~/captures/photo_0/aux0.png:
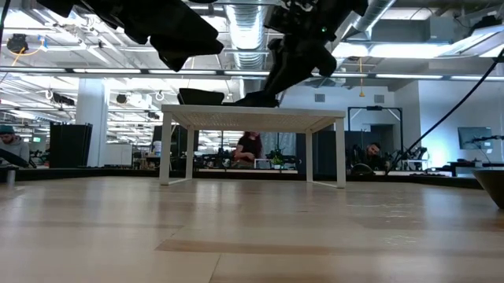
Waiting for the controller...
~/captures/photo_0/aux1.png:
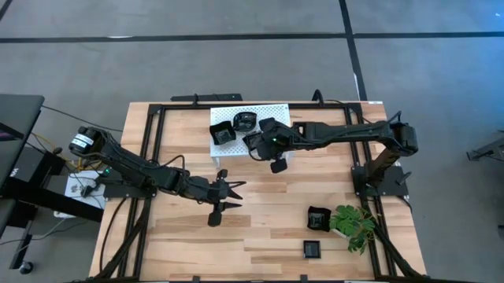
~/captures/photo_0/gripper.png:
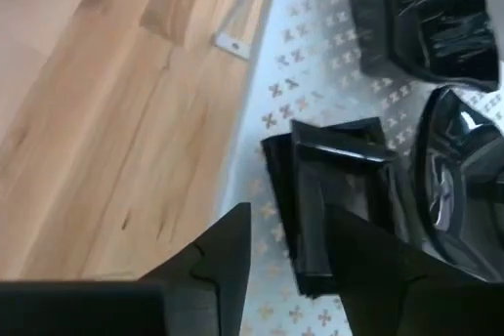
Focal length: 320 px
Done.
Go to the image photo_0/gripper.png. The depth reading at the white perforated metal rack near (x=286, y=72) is 0.156 m.
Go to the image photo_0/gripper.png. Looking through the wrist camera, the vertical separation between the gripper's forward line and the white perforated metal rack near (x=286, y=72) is 0.042 m up.
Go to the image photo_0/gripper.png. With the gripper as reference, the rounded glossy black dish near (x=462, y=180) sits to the right.
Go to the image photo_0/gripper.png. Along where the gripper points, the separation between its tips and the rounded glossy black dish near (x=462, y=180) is 0.060 m.
